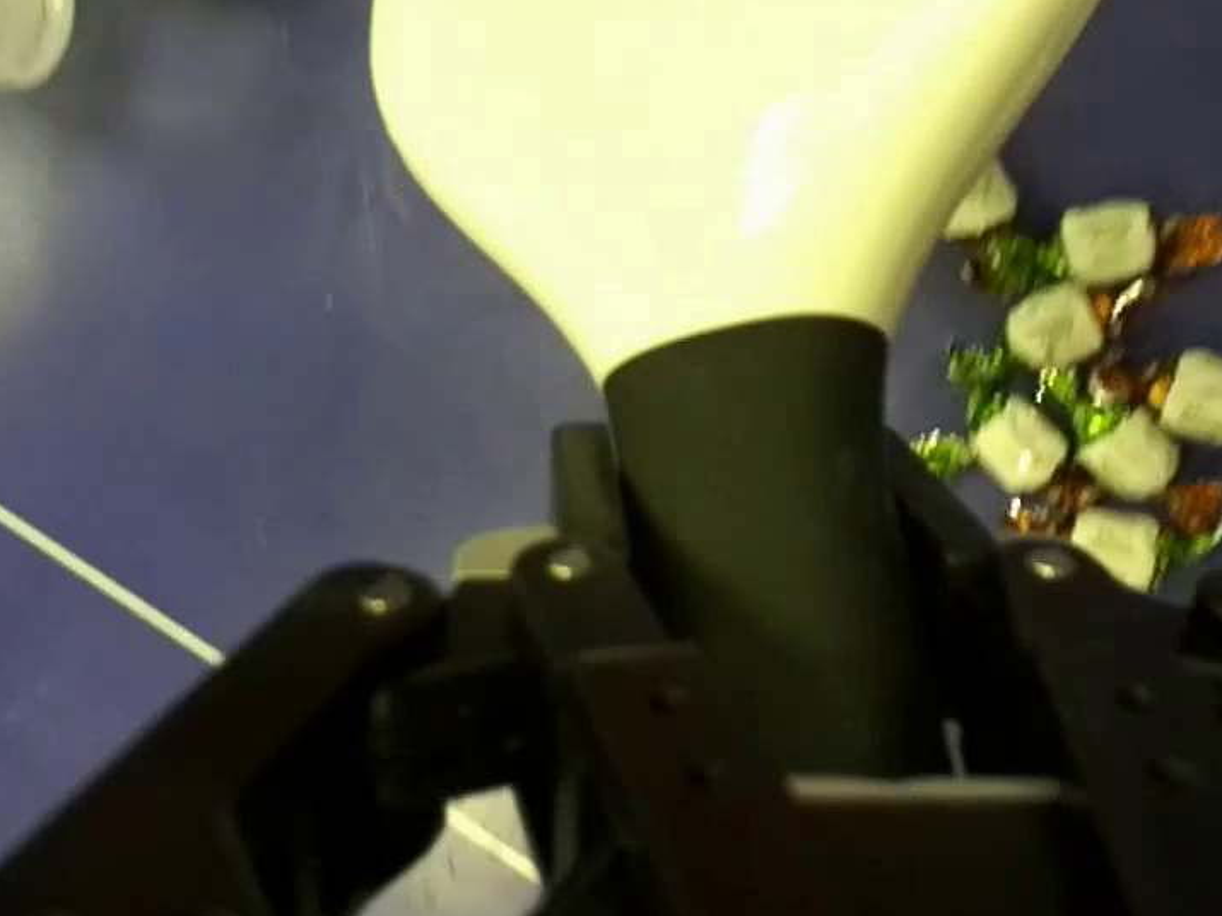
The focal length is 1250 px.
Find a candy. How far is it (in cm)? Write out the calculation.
Position in the image: (1130, 452)
Edge pixels: (1101, 488), (1163, 431)
Size in pixels = √((1163 − 1101)² + (488 − 431)²) = 84 px
True size ≈ 2.2 cm
Depth = focal length × true size ÷ size in pixels = 1250 × 2.2 ÷ 84 = 32.7 cm
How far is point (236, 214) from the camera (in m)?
0.48
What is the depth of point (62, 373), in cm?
52.4
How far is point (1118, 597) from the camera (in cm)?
12.5
